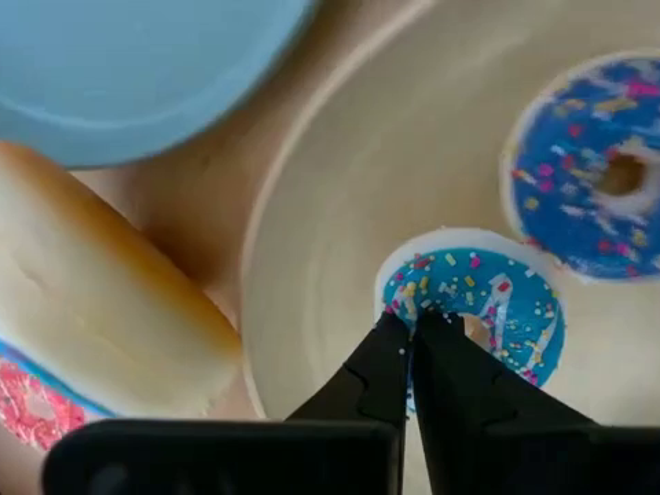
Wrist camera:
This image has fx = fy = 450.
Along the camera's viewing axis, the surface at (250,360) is 0.129 metres out.
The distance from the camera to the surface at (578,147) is 0.092 metres.
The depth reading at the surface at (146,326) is 0.089 metres.
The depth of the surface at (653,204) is 0.090 metres.
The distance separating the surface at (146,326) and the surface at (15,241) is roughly 0.027 metres.
